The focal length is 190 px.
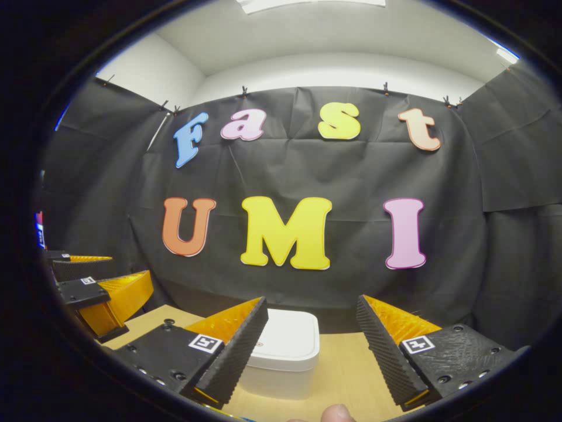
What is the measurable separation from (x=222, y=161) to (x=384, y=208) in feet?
2.326

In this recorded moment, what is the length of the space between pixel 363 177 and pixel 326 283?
46.8 centimetres

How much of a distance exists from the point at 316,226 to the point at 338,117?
22.12 inches

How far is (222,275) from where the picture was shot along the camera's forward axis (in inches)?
26.86

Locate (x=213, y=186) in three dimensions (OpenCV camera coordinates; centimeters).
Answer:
(-29.9, -12.0, 77.8)

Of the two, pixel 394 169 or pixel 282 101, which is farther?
pixel 282 101

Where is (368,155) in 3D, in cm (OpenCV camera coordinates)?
(34.2, -26.2, 66.6)

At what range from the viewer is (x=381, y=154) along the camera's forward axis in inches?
25.30

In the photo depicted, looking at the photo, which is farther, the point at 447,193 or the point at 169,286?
the point at 169,286

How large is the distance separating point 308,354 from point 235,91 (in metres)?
1.392

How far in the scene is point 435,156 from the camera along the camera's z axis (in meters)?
0.561

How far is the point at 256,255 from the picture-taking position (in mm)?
674

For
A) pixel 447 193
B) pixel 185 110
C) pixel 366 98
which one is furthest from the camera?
pixel 185 110

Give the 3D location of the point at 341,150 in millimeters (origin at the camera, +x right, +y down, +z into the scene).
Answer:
(234, -277, 691)

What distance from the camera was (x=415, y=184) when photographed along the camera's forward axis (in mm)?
576

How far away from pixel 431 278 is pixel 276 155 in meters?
0.844

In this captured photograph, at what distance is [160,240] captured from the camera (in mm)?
771

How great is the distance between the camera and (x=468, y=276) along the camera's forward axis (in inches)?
16.53

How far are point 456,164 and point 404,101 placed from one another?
0.467 m

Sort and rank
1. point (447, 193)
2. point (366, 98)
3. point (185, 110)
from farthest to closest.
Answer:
point (185, 110) > point (366, 98) > point (447, 193)

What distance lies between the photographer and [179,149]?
87.9 cm

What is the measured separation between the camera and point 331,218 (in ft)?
2.125
